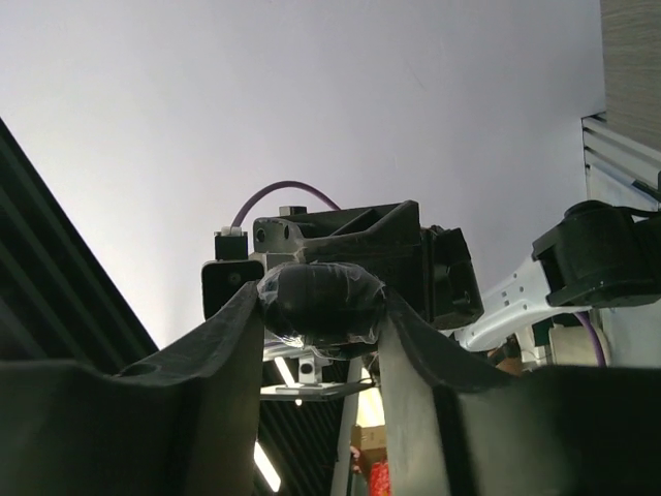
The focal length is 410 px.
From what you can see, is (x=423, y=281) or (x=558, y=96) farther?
(x=558, y=96)

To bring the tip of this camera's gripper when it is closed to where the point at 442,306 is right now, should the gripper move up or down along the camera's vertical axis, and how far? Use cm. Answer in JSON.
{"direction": "down", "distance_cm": 2.8}

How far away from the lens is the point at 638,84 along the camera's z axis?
429 mm

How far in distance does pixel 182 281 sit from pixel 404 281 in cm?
71.0

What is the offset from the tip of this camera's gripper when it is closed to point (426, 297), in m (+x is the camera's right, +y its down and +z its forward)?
(0.049, 0.006, 0.050)

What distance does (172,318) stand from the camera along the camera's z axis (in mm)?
871

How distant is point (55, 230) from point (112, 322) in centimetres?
56.5

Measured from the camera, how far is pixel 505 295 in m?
0.431

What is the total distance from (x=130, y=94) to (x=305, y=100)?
0.284 metres

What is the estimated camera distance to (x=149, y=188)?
725 mm

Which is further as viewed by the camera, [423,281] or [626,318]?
[626,318]

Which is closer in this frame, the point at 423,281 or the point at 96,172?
the point at 423,281

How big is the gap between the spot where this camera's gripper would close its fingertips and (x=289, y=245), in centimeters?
6.8

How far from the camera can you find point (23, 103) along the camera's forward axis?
26.54 inches

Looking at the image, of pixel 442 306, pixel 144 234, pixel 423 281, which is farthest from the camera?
pixel 144 234

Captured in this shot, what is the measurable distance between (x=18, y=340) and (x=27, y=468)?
88.48 inches

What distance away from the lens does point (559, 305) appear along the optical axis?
1.190 feet

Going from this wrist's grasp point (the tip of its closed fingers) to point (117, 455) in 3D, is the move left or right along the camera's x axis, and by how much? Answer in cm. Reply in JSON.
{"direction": "left", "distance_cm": 1.7}

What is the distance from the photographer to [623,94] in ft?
1.522

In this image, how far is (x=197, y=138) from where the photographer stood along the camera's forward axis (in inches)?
26.43

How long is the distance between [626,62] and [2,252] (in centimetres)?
229.2

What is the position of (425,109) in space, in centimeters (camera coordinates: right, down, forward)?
(14.1, -21.0, 61.1)

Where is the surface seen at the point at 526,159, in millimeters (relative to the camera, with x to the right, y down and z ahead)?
(304, -138, 630)

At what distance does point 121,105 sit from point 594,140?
2.376 feet

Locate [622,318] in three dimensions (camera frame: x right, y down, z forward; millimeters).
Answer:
(446, 110, 615)

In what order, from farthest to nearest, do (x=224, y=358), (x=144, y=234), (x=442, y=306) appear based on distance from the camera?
(x=144, y=234) → (x=442, y=306) → (x=224, y=358)

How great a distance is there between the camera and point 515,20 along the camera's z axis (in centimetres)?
54.4
